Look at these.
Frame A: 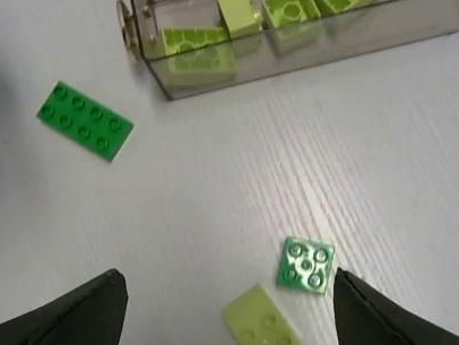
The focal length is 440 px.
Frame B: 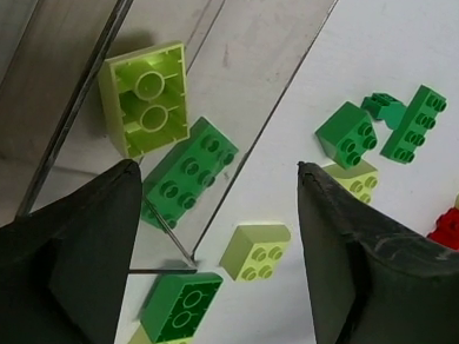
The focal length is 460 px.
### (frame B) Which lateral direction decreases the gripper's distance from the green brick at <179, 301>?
left

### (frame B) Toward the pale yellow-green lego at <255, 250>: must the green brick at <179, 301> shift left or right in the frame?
right

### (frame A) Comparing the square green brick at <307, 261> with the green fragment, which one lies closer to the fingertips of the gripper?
square green brick

